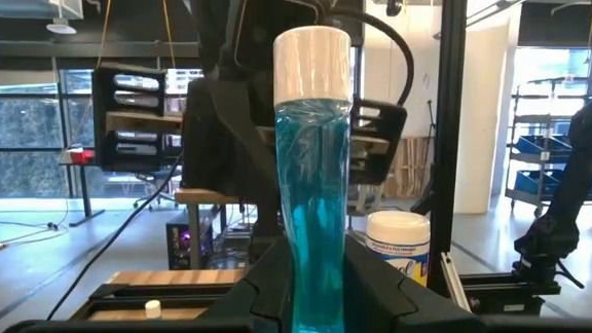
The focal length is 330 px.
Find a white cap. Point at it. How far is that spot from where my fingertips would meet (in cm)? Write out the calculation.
Where the fingertips would meet: at (315, 245), depth ≈ 11.0 cm
White cap: at (310, 46), depth ≈ 9.0 cm
Forward = object depth - fingertip depth = 9.0 - 11.0 = -2.0 cm
Right of the fingertips ≈ -0.3 cm
Down from the fingertips ≈ -5.7 cm
Straight-line distance = sqrt(forward^2 + right^2 + down^2) = sqrt((-2.0)^2 + (-0.3)^2 + (-5.7)^2) = 6.0 cm
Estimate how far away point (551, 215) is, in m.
0.674
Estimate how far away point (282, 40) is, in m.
0.094
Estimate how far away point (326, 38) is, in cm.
9.0
